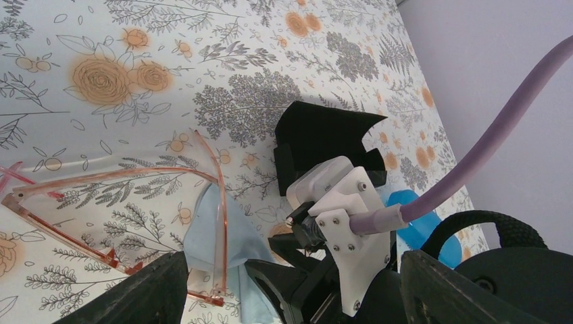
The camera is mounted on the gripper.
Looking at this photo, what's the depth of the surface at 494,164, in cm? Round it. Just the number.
62
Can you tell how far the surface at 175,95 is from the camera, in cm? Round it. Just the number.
27
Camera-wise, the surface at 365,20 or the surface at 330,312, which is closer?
surface at 330,312
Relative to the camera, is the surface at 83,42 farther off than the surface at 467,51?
No.
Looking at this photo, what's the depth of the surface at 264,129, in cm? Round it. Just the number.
33
